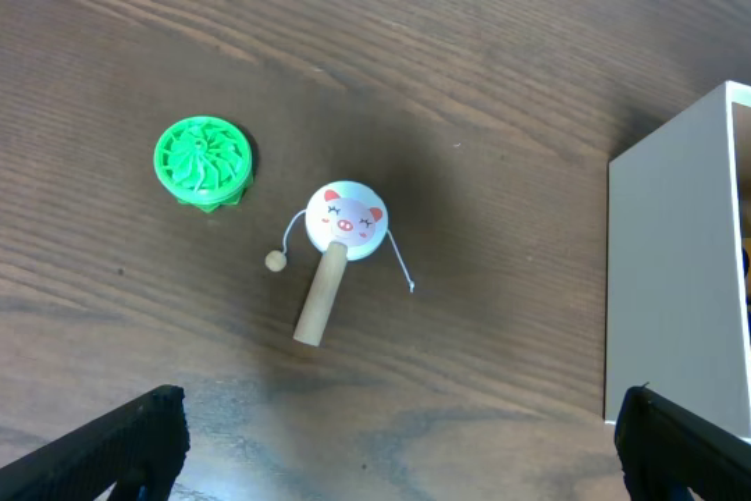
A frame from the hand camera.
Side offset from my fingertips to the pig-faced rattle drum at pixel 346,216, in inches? Left 1.1 in
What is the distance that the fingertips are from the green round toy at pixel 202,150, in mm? 206 mm
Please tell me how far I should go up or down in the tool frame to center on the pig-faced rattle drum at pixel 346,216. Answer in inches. Down 1.1 in
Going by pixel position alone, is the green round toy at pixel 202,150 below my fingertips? No
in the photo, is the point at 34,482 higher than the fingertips No
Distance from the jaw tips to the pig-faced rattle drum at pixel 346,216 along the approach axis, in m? 0.183 m
